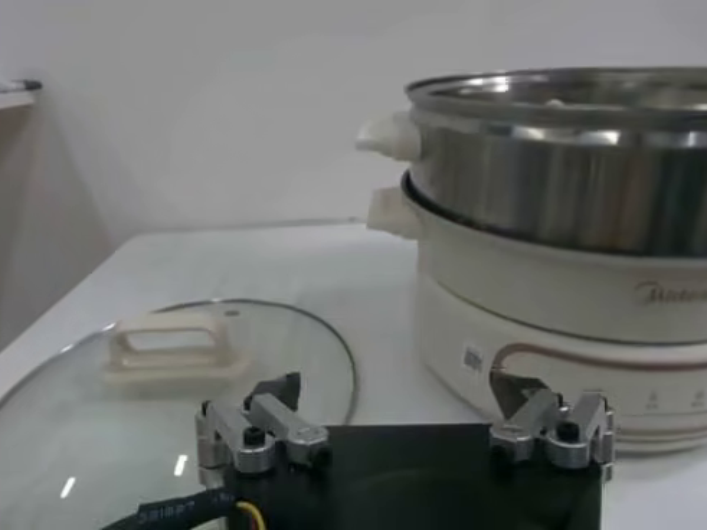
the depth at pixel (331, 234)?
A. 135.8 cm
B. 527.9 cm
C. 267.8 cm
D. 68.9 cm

D

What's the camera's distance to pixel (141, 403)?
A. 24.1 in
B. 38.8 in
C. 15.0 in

C

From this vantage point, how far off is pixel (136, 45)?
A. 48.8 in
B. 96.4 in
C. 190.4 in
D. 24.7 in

D

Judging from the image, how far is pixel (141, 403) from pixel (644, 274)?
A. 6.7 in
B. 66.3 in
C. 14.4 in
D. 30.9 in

C

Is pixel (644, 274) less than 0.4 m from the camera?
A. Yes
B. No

A

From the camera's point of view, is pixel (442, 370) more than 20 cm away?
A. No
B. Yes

B

